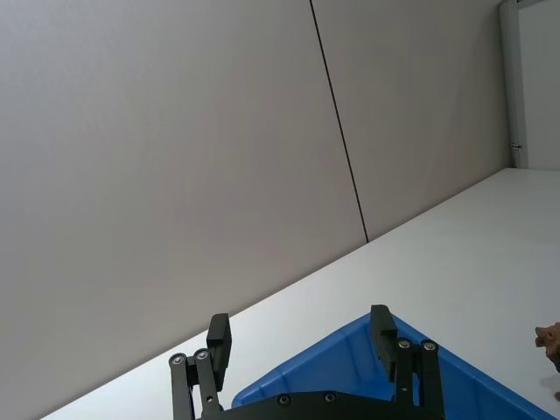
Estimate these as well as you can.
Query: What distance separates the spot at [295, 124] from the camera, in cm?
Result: 56.1 centimetres
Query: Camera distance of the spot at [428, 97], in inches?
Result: 26.3 inches
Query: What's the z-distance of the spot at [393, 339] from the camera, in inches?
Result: 6.6 inches
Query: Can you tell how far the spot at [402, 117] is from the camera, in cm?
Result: 65.2 centimetres
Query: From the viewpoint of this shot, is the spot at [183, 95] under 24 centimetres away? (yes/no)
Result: No
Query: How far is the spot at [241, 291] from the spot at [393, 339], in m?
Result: 0.425 metres
